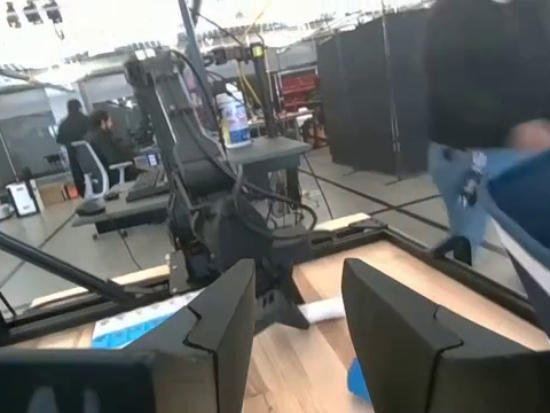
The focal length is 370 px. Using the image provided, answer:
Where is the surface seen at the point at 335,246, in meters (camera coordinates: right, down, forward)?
(0.118, 0.078, 0.741)

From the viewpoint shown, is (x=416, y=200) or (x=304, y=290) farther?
(x=416, y=200)

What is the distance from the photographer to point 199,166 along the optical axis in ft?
1.476

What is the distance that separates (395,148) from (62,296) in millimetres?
3709

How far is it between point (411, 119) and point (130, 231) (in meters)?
3.424

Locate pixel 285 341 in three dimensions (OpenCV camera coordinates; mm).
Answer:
(14, 180, 496)

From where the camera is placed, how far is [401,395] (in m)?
0.071

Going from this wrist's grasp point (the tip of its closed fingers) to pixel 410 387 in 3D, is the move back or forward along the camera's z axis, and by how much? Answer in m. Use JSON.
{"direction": "back", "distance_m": 0.042}

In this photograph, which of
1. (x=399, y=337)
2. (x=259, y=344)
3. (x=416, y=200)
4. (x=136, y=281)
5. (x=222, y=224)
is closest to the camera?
(x=399, y=337)

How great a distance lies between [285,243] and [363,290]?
374 mm

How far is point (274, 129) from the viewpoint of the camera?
1.631 meters

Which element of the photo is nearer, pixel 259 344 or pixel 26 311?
pixel 259 344

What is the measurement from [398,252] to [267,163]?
696mm

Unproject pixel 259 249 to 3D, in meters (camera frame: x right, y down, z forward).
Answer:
(-0.018, 0.048, 0.417)

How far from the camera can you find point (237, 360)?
0.249 ft

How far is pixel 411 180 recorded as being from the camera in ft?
13.111

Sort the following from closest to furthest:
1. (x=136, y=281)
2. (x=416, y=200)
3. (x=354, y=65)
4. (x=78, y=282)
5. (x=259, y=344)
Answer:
1. (x=259, y=344)
2. (x=78, y=282)
3. (x=136, y=281)
4. (x=416, y=200)
5. (x=354, y=65)

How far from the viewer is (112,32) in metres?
4.260

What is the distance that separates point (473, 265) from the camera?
0.574 m

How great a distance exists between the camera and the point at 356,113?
434.0cm

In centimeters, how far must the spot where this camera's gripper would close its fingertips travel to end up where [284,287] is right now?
35.6

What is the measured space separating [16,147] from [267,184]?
4.246 metres

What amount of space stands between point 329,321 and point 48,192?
186.31 inches

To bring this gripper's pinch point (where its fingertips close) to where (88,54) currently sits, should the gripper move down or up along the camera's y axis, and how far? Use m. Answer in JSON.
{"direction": "up", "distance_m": 1.798}

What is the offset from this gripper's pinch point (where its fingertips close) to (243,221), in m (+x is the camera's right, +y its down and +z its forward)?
(-0.042, -0.002, 0.293)

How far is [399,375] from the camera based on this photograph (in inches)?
2.83
